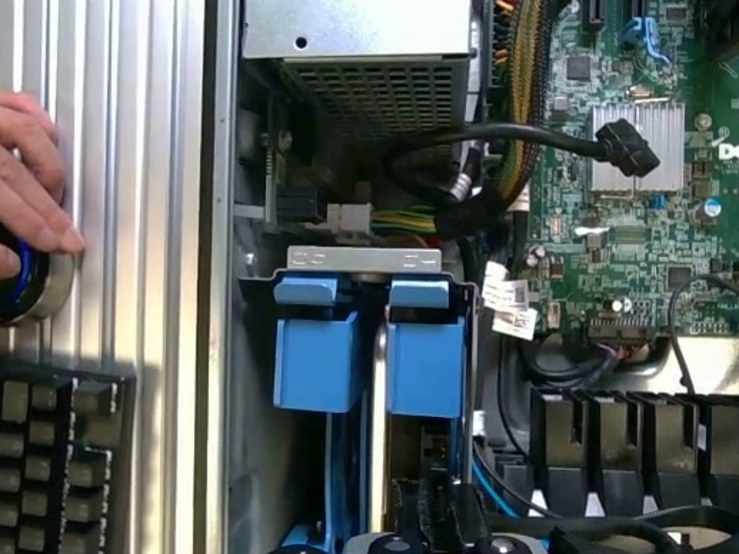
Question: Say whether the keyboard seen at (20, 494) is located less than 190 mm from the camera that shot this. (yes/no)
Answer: no

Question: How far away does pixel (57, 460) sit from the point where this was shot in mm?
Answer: 309

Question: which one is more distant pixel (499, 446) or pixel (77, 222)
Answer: pixel (77, 222)

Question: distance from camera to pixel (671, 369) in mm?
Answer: 291

